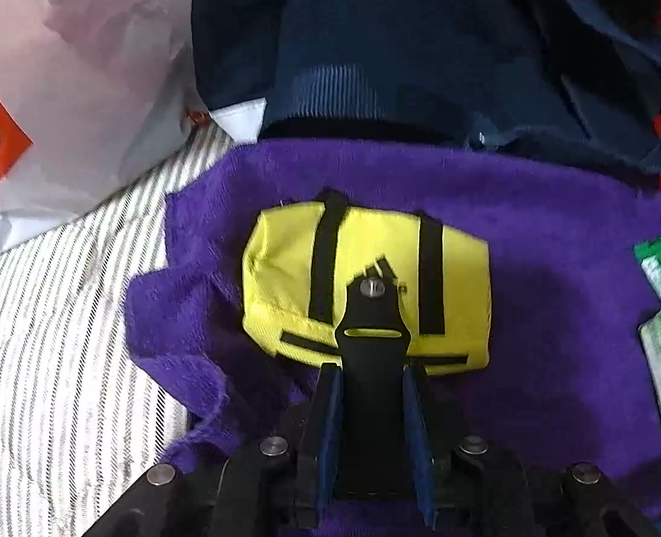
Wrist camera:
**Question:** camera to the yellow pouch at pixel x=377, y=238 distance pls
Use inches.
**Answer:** 6.5 in.

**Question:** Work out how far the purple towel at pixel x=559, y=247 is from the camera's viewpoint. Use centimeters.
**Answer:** 20.2 cm.

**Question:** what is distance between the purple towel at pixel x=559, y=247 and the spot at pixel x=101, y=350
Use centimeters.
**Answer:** 26.9 cm.

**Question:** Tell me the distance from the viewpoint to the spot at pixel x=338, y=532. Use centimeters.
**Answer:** 11.3 cm.

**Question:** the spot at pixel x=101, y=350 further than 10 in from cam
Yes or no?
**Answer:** No.

